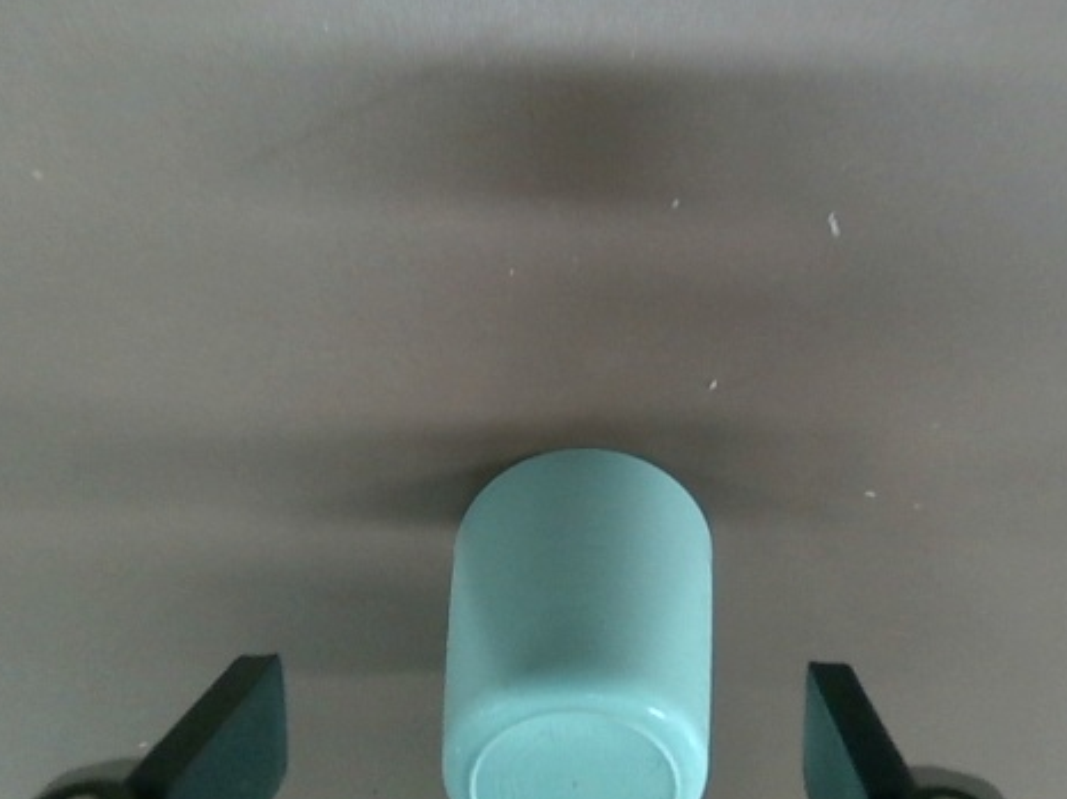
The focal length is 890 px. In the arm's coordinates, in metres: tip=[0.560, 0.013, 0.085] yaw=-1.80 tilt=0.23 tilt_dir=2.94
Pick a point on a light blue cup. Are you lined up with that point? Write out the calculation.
Light blue cup: pixel (578, 665)
Spot straight below the gripper: (563, 528)
Offset right in the image ~ 0.005 m
Offset up in the image ~ -0.007 m
Image right, in the arm's axes = (cos(yaw), sin(yaw)) = (cos(-1.80), sin(-1.80)) = (-0.227, -0.974)
Image up, in the arm's axes = (-sin(yaw), cos(yaw)) = (0.974, -0.227)
Move = offset right * image right + offset up * image up = 0.005 * (-0.227, -0.974) + (-0.007) * (0.974, -0.227) = (-0.008, -0.003) m
New position = tip + move = (0.560, 0.013) + (-0.008, -0.003) = (0.552, 0.010) m
Distance to move = sqrt((-0.008)**2 + (-0.003)**2) = 0.009 m
Lined up (within 0.02 m)? 0.009 < 0.02, so yes
